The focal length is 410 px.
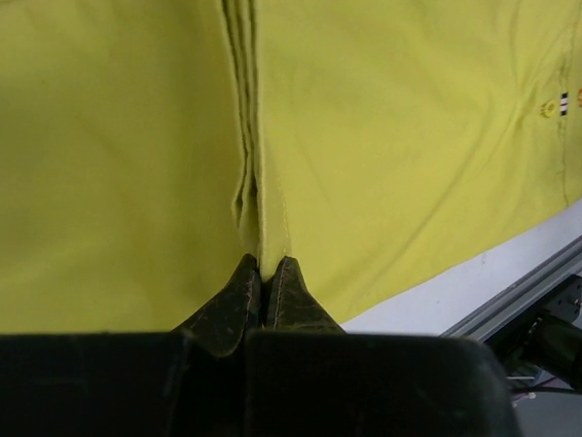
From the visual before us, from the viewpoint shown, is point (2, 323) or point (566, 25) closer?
point (2, 323)

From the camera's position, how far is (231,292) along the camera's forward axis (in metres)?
0.105

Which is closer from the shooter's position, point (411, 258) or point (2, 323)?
point (2, 323)

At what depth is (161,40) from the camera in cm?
18.9

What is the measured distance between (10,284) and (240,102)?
13.9 cm

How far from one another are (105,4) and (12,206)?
0.321ft

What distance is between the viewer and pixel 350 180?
26.9cm

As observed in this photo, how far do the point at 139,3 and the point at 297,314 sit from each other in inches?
6.43

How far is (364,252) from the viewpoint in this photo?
0.298 metres

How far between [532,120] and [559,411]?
51.6 cm

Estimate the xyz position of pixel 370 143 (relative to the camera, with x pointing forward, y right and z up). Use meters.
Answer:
(0.268, 0.053, 0.050)

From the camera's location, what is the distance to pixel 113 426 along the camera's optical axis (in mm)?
30

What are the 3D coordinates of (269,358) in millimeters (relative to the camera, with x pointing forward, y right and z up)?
(34, -2, -12)

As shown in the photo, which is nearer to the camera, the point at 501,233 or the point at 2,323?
the point at 2,323

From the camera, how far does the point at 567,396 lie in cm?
61.5

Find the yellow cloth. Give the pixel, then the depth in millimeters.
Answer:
(267, 272), 123 millimeters

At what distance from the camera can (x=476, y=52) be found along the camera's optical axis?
29.1 cm

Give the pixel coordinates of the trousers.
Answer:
[260,218]

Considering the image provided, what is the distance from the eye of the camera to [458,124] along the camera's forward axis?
0.305 metres
